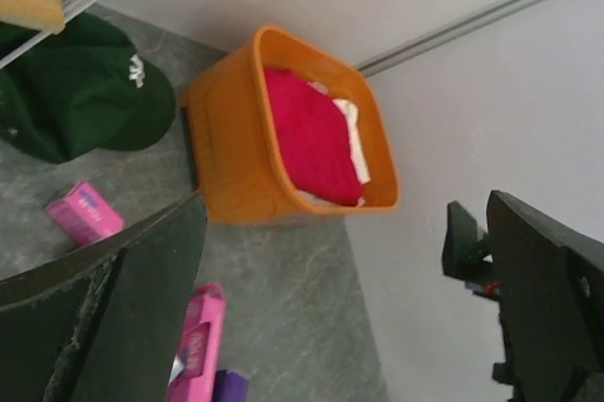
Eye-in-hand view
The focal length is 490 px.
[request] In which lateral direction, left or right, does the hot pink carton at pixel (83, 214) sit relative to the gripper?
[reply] left
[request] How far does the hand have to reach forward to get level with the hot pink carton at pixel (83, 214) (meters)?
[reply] 0.181 m
